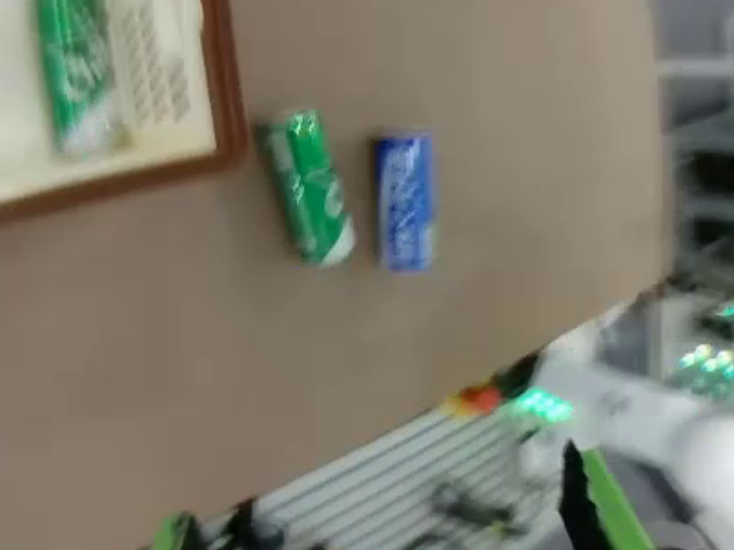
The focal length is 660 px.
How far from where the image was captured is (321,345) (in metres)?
0.630

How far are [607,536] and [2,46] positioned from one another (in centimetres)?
48.0

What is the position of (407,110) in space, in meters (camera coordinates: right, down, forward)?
(0.041, -0.165, 0.648)

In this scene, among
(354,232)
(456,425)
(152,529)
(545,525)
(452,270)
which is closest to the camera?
(152,529)

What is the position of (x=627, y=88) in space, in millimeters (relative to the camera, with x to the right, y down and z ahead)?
(373, -270, 876)

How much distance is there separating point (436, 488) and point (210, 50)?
79.9 centimetres

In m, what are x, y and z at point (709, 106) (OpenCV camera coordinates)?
(1.556, -0.779, 2.673)

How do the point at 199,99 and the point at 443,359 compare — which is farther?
the point at 443,359

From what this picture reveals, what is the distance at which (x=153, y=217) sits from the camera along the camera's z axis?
51.2cm

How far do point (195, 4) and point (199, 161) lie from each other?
81 millimetres

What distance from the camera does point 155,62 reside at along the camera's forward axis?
379 millimetres

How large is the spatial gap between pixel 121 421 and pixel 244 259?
176mm

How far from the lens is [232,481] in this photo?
23.41 inches

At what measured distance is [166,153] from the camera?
0.347m

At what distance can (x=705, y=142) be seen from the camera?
2361 millimetres

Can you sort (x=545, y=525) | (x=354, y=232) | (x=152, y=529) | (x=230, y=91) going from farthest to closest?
(x=545, y=525) > (x=354, y=232) > (x=152, y=529) > (x=230, y=91)

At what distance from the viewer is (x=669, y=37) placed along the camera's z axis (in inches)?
103.17

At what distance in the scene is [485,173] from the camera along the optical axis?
2.380 feet

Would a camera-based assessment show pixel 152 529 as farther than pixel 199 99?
Yes

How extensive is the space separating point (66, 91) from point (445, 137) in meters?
0.398

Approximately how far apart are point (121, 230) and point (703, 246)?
2.552 meters

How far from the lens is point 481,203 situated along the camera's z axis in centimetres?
72.8
